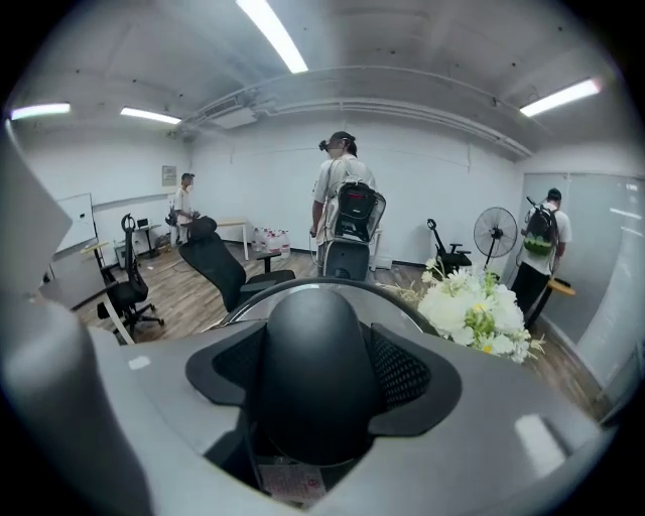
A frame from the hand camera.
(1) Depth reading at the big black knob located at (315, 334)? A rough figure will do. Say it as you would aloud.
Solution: eight centimetres
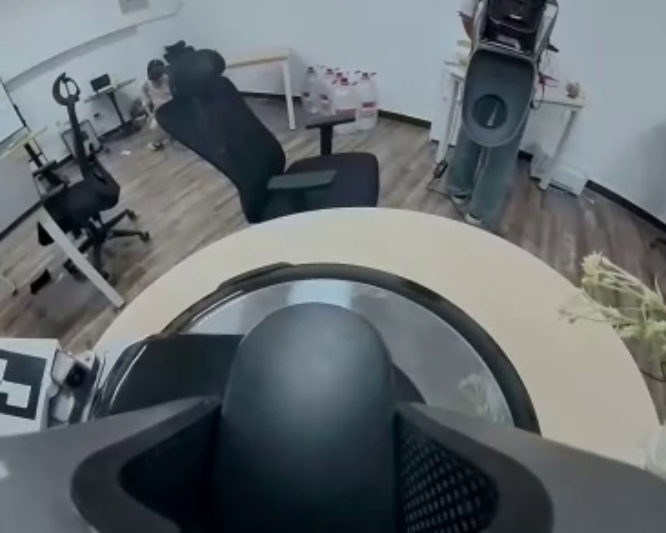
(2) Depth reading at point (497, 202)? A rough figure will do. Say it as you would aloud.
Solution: one hundred fifty-five centimetres
